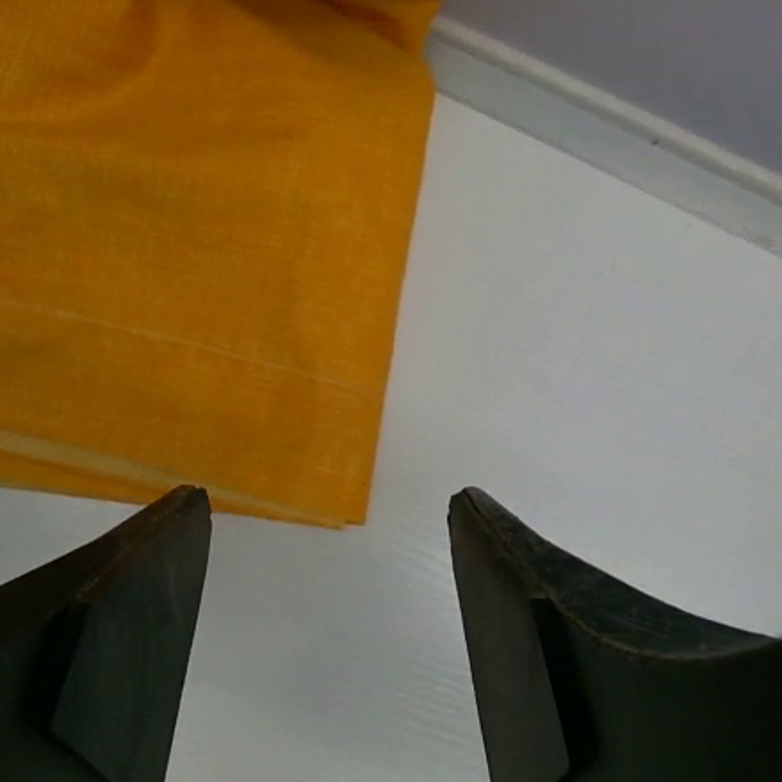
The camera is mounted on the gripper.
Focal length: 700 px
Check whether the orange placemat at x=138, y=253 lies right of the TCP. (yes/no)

No.

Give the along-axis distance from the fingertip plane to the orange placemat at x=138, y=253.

124 mm.

